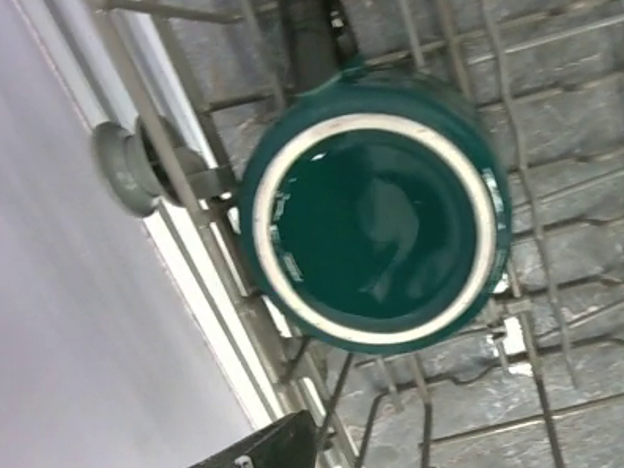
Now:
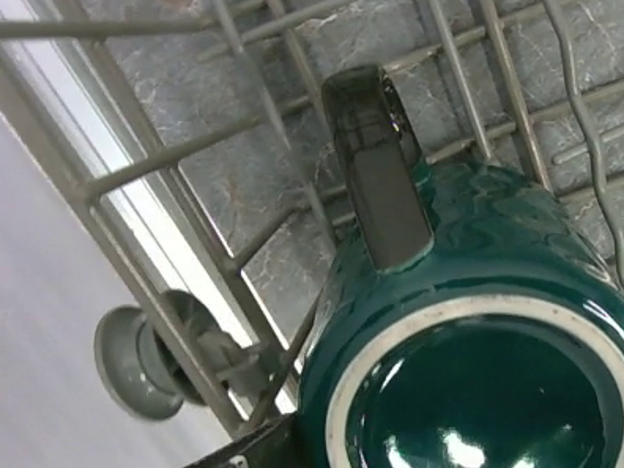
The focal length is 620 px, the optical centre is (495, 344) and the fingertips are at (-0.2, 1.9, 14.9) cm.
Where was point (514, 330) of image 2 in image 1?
[395, 147]
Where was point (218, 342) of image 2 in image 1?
[189, 157]
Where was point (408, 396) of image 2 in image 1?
[317, 190]
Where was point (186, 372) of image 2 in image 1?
[167, 174]
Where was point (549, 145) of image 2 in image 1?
[471, 64]
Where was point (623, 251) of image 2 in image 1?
[524, 149]
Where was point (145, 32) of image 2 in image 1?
out of view
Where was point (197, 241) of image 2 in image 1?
[179, 86]
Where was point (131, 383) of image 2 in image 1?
[120, 179]
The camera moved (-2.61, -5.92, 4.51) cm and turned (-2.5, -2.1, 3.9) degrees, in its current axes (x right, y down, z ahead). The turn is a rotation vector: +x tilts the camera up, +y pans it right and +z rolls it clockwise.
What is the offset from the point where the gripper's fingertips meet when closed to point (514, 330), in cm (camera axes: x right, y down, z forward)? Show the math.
Same point in image 1: (395, 147)
Lens distortion: small
Corrected for the turn = (395, 147) rotated by (2.5, 2.1, -3.9) degrees = (403, 125)
Disparity in y = 125 - 330 = -205 px
Pixels from centre = 125 - 344 = -219 px
Depth = (focal length × move down - pixels from centre × move ahead) / disparity = (620 × (-5.92) - (-219) × 4.51) / (-205) = (-3670.4 - (-987.69)) / (-205) = -2682.71 / (-205) = 13.1 cm
Right of the camera = (x - centre x) × depth / focal length = (514 - 495) × 13.1 / 620 = 0.4 cm
Down from the camera = (y - centre y) × depth / focal length = (330 - 344) × 13.1 / 620 = -0.3 cm
From the fingertips = (right, down, depth) - fingertips = (0.4, -0.3, 13.1) - (-0.2, 1.9, 14.9) = (0.6, -2.2, -1.8) cm
Is that point where the fingertips would close? no
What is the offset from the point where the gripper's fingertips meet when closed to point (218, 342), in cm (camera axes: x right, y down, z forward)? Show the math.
Same point in image 1: (189, 157)
Lens distortion: small
Corrected for the turn = (189, 157) rotated by (2.5, 2.1, -3.9) degrees = (200, 151)
Disparity in y = 151 - 342 = -191 px
Pixels from centre = 151 - 344 = -193 px
Depth = (focal length × move down - pixels from centre × move ahead) / disparity = (620 × (-5.92) - (-193) × 4.51) / (-191) = (-3670.4 - (-870.43)) / (-191) = -2799.97 / (-191) = 14.7 cm
Right of the camera = (x - centre x) × depth / focal length = (218 - 495) × 14.7 / 620 = -6.6 cm
Down from the camera = (y - centre y) × depth / focal length = (342 - 344) × 14.7 / 620 = 0.0 cm
From the fingertips = (right, down, depth) - fingertips = (-6.6, 0.0, 14.7) - (-0.2, 1.9, 14.9) = (-6.4, -1.9, -0.2) cm
Is that point where the fingertips would close? no
